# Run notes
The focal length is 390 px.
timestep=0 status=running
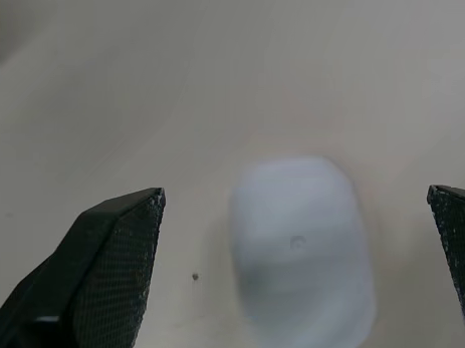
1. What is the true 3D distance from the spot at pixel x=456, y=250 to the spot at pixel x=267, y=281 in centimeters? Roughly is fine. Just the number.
5
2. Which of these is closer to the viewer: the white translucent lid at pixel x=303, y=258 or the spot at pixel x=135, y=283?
spot at pixel x=135, y=283
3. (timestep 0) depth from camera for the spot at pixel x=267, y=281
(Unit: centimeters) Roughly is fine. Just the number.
11
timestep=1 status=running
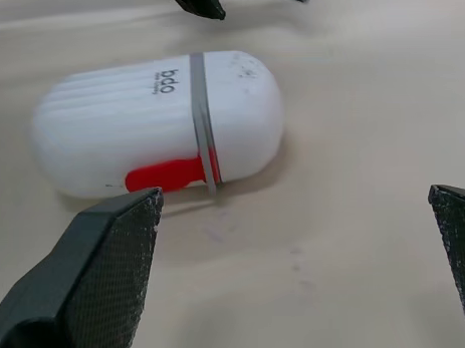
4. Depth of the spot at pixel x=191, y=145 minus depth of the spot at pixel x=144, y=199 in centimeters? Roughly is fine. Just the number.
6
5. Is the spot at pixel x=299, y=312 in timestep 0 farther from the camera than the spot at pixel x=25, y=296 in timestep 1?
yes
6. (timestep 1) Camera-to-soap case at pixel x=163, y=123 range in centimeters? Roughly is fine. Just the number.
16
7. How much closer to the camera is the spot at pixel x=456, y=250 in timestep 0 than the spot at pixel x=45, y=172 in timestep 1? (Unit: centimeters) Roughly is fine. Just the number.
8
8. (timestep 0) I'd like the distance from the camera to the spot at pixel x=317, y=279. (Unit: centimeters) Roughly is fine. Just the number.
11
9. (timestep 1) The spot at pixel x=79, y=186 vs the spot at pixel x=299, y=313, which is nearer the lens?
spot at pixel x=299, y=313
